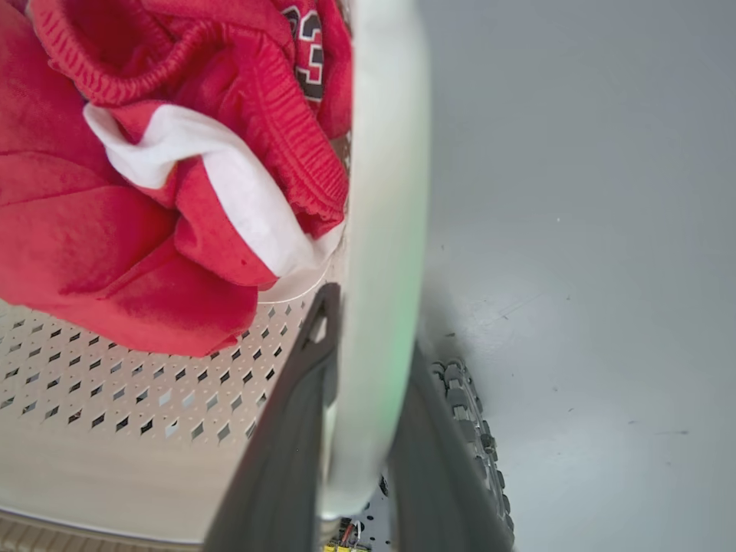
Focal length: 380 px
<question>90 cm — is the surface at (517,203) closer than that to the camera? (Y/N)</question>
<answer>Y</answer>
